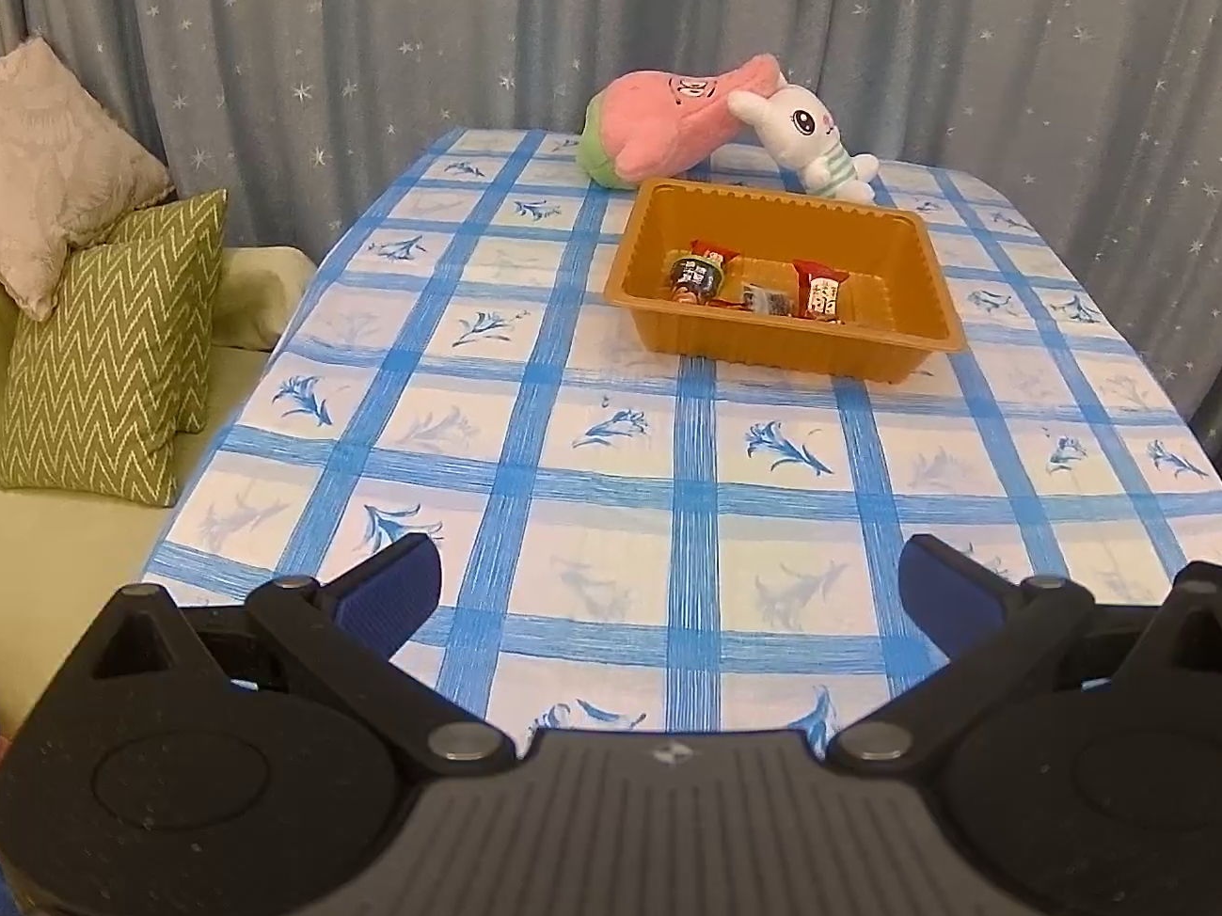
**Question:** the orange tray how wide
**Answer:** 27.7 cm.

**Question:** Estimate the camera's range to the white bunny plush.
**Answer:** 72.2 cm.

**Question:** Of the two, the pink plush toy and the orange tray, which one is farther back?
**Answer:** The pink plush toy.

